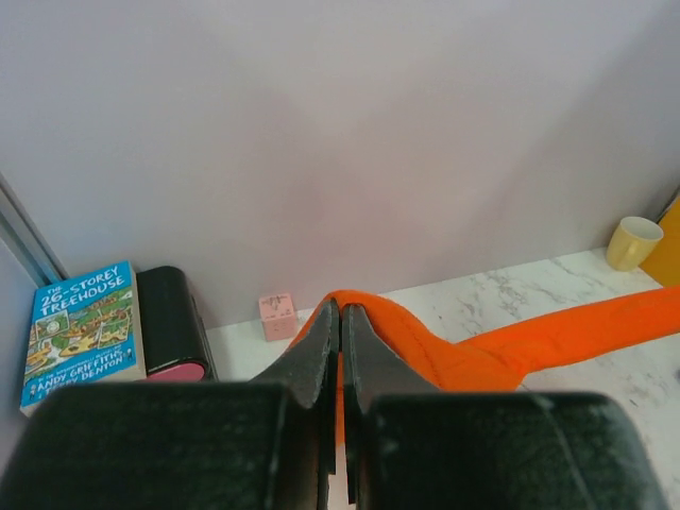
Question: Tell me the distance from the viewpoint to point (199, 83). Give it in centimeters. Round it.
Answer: About 50 centimeters.

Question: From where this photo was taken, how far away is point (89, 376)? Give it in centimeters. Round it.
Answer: About 49 centimeters.

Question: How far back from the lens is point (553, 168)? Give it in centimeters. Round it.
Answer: About 75 centimeters.

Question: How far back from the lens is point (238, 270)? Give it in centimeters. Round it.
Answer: About 71 centimeters.

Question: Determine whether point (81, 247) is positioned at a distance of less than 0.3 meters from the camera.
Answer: No.

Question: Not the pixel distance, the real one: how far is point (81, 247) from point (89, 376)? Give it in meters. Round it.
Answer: About 0.21 meters.

